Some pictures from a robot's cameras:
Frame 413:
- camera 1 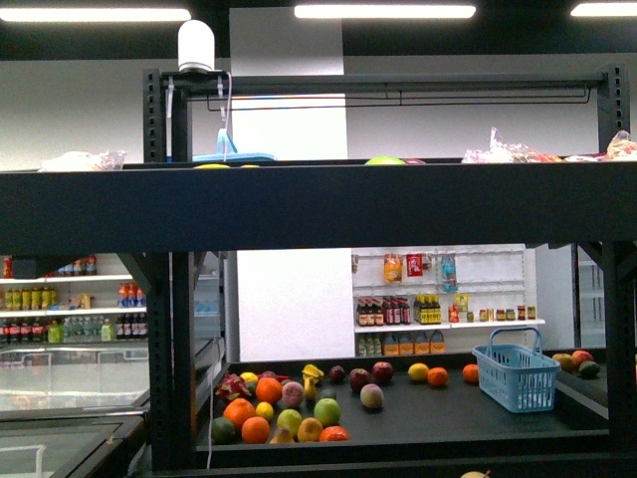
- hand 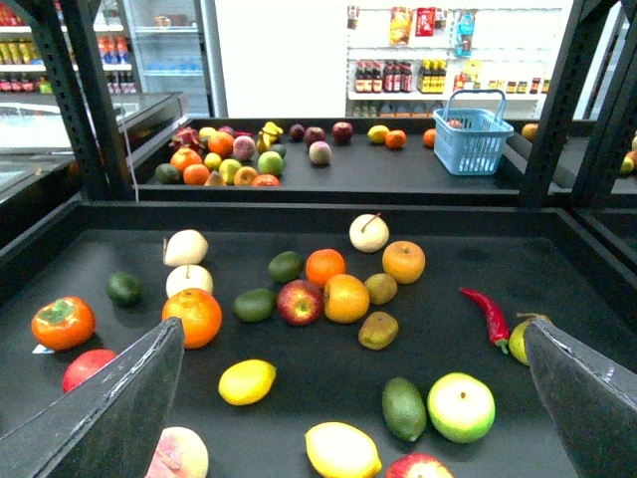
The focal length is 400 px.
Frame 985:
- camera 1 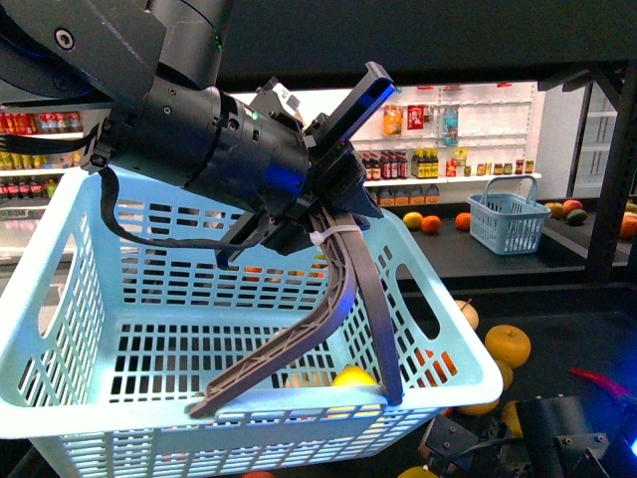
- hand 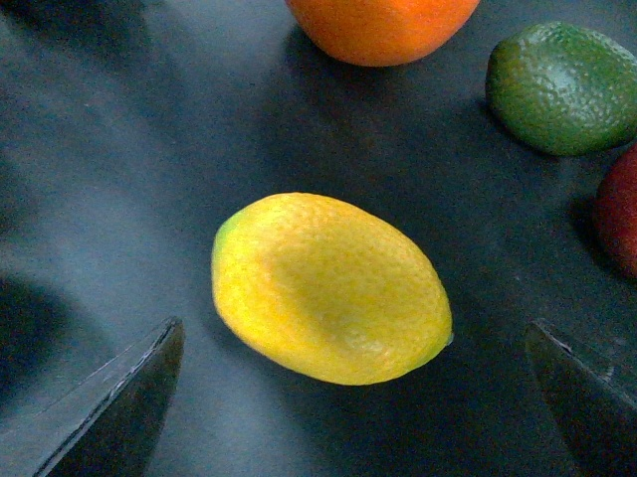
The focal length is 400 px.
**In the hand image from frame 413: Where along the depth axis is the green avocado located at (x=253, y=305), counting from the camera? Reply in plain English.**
I'd say 27.2 inches.

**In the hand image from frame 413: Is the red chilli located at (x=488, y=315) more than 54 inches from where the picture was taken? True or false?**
False

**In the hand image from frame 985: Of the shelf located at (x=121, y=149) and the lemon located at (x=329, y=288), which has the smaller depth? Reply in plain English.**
The lemon, it seems.

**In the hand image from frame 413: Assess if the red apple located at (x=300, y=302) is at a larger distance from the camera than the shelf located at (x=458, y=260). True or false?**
False

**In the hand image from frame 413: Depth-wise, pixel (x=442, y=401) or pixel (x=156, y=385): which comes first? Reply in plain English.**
Looks like pixel (x=156, y=385).

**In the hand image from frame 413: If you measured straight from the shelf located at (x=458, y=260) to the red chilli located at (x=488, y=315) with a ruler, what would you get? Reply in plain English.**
I get 8.0 inches.

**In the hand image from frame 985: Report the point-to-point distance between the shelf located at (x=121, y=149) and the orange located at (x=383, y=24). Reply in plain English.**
That's roughly 5.0 inches.

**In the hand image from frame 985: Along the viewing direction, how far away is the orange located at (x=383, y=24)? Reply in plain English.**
6.6 inches.

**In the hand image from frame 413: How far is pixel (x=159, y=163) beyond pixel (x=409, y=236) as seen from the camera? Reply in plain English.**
I'd say 15.4 inches.

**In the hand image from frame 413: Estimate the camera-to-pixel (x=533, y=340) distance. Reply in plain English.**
It's about 3.9 inches away.

